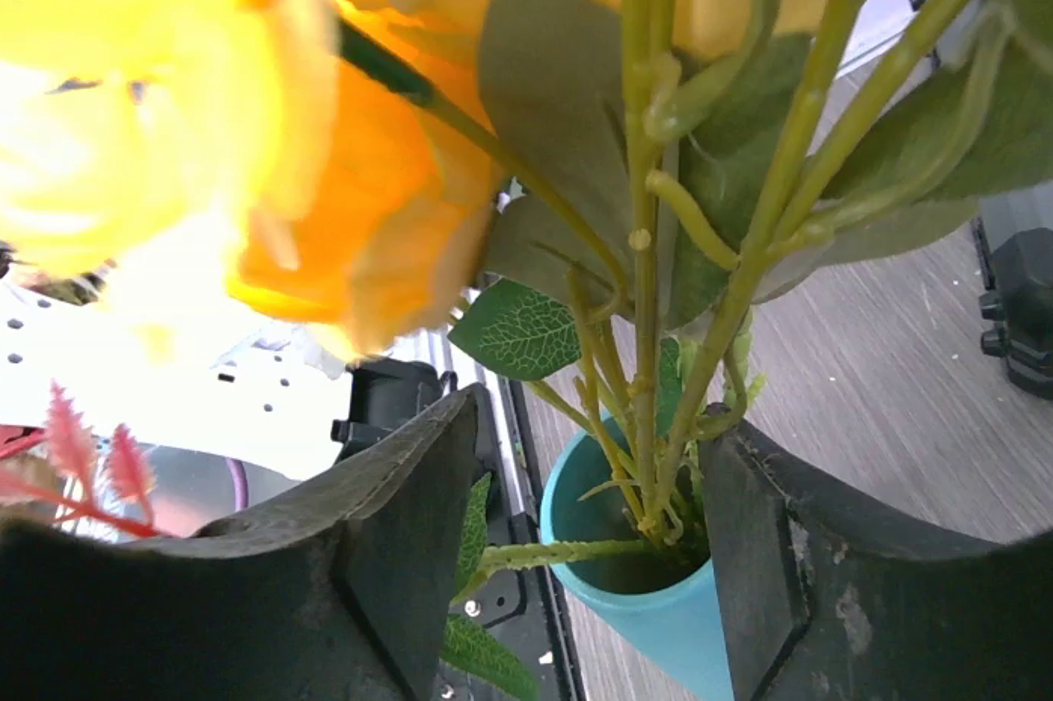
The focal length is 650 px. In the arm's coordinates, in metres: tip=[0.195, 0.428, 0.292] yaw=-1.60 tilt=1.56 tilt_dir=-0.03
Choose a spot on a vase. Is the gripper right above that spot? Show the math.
Vase: pixel (656, 606)
Spot straight below the gripper: (806, 669)
Gap right in the image ≈ -0.007 m
Gap up in the image ≈ -0.024 m (measured in the arm's xy plane; from this camera angle, the point appears above the landing spot)
Image right, in the arm's axes = (cos(yaw), sin(yaw)) = (cos(-1.60), sin(-1.60)) = (-0.029, -1.000)
Image up, in the arm's axes = (-sin(yaw), cos(yaw)) = (1.000, -0.029)
Move = gap right · image right + gap up · image up = -0.007 · (-0.029, -1.000) + (-0.024) · (1.000, -0.029) = (-0.024, 0.008) m
Goal = tip + move = (0.195, 0.428) + (-0.024, 0.008) = (0.171, 0.436) m
Distance to move = √((-0.024)² + 0.008²) = 0.025 m
Lined up (within 0.02 m)? 0.025 ≥ 0.02, so no
